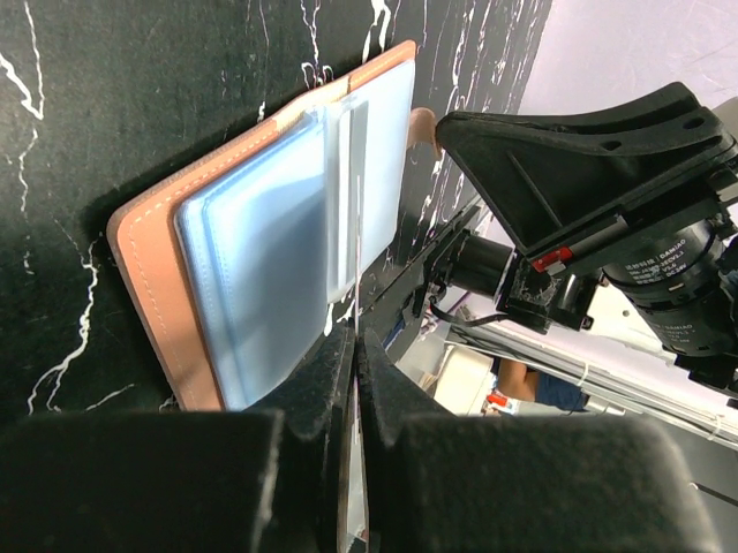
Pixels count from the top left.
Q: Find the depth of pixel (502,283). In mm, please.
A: The depth is 475 mm.
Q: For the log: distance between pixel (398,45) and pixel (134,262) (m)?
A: Roughly 0.140 m in a straight line.
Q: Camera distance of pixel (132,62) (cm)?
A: Close to 8.8 cm.
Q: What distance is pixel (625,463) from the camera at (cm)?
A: 3.2 cm or so.
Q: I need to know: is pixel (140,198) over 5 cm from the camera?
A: Yes
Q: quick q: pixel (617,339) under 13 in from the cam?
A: No
